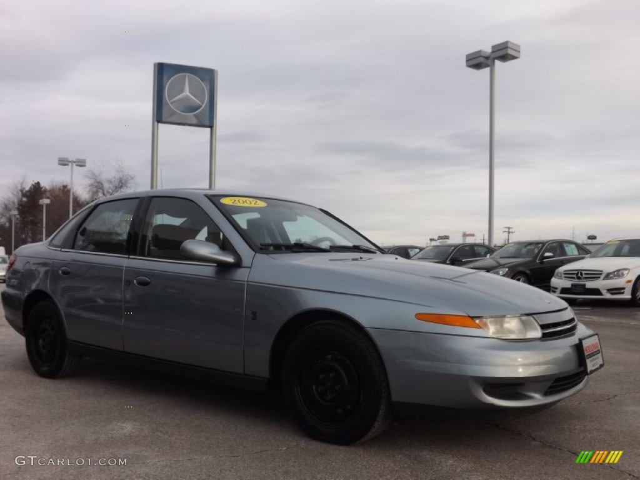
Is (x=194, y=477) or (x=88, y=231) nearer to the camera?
(x=194, y=477)

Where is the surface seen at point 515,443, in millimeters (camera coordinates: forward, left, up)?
(3514, -1137, -1180)

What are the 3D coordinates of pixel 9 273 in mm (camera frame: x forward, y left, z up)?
(5703, 2929, -315)

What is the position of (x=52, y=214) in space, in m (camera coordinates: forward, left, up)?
(74.69, 33.03, 3.20)

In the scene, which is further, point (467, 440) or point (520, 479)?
point (467, 440)

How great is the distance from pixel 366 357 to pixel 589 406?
6.78 feet

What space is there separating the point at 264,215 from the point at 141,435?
169cm

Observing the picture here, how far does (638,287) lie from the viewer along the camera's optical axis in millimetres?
11922

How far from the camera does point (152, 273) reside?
430 centimetres

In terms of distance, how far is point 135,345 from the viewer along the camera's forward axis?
436 centimetres

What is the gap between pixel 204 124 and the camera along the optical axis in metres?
14.5

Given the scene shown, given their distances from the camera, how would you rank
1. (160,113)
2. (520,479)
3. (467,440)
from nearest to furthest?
(520,479), (467,440), (160,113)

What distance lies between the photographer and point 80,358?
516 centimetres

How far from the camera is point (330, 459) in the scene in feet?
10.6

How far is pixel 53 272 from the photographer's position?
16.7 ft

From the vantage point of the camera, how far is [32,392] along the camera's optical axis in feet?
15.5

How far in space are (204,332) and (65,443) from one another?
3.33 feet

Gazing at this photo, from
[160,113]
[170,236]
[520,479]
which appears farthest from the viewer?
[160,113]

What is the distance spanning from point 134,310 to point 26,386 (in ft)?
4.46

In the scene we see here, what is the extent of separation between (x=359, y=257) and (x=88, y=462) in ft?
6.75

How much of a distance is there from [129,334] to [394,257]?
201cm

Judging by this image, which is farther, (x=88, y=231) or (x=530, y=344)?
(x=88, y=231)

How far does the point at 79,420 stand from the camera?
13.0 ft
